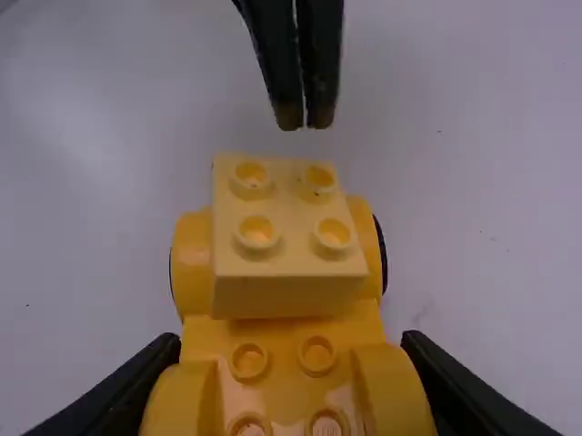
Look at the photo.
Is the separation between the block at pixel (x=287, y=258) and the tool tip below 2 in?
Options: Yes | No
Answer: Yes
